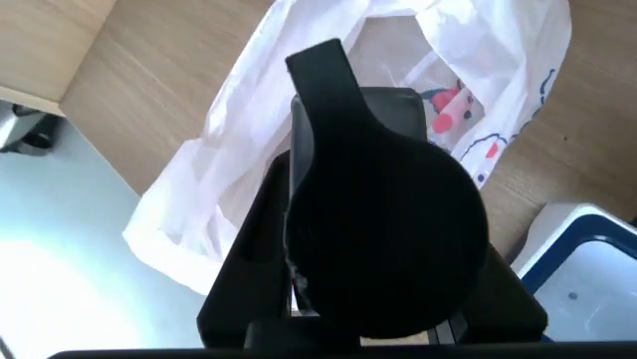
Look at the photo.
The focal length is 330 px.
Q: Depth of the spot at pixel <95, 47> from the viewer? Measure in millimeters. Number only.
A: 449
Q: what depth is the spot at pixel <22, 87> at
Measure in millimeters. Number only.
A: 419
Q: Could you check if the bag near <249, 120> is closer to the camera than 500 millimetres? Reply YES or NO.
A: YES
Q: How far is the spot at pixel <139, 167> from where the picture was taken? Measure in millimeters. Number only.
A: 402
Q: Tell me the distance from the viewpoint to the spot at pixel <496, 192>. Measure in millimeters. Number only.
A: 258
